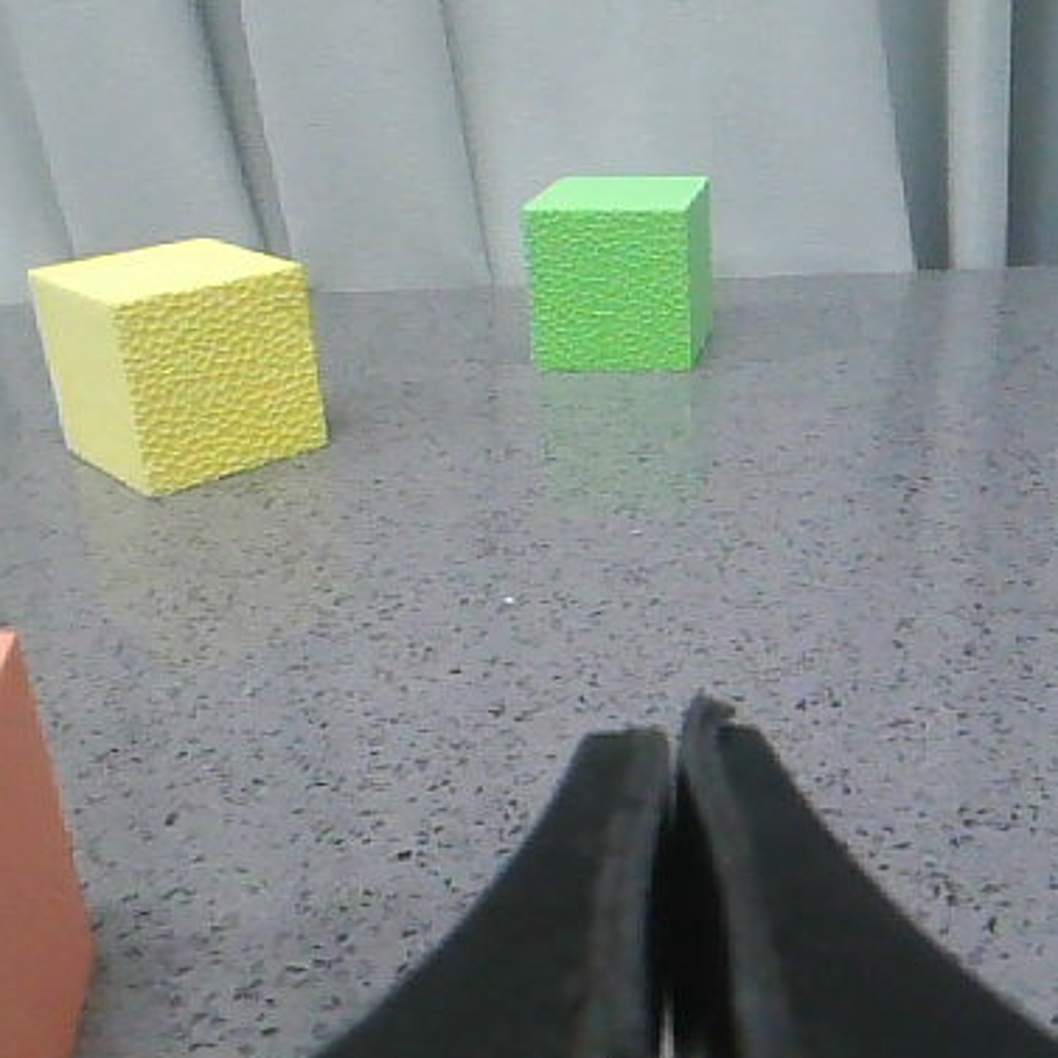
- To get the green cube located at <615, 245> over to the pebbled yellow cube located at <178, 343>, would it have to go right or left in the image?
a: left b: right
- a
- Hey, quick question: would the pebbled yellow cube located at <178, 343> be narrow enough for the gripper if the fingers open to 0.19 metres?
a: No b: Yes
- b
